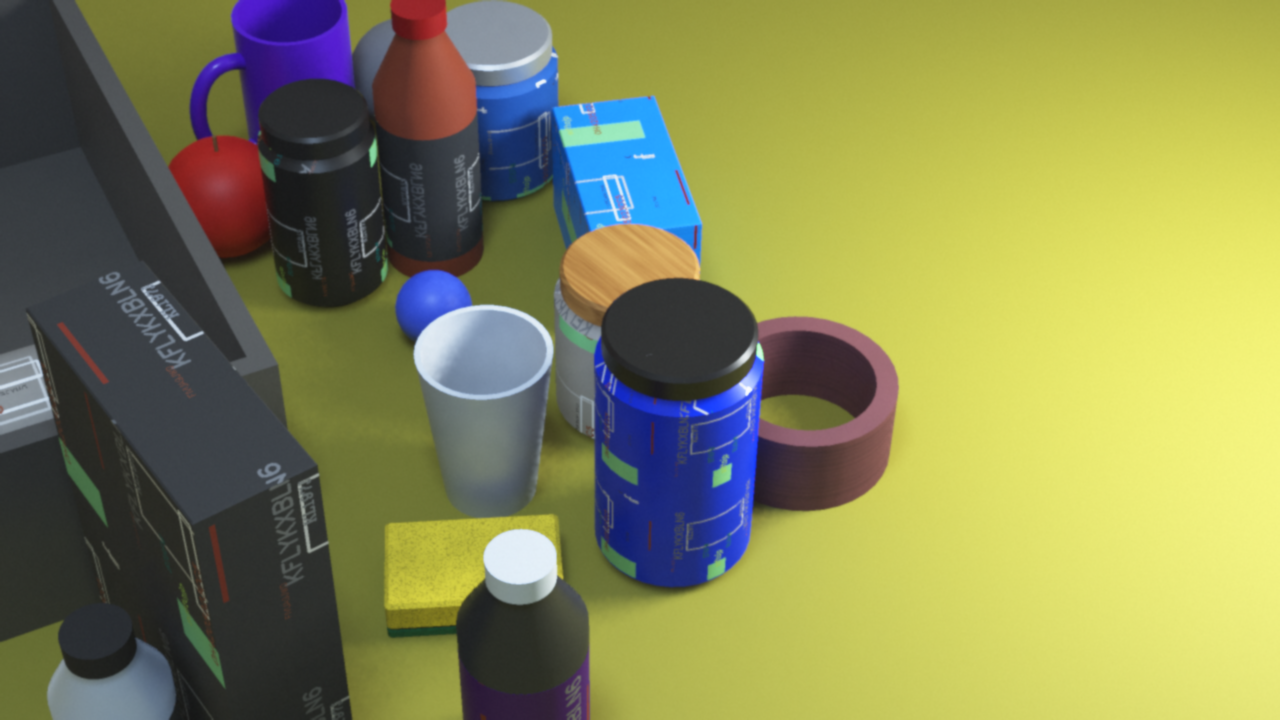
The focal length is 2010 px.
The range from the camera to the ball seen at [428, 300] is 110.5 centimetres.
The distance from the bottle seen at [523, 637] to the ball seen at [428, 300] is 31.0 centimetres.
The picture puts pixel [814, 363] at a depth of 109.2 centimetres.
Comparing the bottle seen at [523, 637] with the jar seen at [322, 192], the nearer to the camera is the bottle.
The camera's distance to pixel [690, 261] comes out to 104.1 centimetres.
